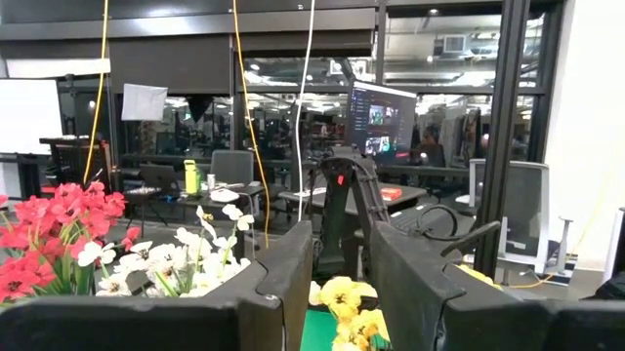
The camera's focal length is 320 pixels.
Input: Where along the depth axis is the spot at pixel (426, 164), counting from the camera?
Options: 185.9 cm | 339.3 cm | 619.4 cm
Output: 339.3 cm
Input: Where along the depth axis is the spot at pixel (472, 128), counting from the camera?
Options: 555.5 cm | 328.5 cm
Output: 328.5 cm
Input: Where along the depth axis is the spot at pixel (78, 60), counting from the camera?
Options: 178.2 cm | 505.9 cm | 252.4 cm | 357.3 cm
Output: 357.3 cm
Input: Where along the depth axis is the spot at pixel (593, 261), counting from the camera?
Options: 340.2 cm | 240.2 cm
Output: 240.2 cm
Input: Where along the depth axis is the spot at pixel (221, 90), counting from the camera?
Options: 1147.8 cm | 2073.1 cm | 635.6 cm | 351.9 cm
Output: 351.9 cm
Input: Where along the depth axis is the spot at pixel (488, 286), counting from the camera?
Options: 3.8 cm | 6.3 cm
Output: 6.3 cm
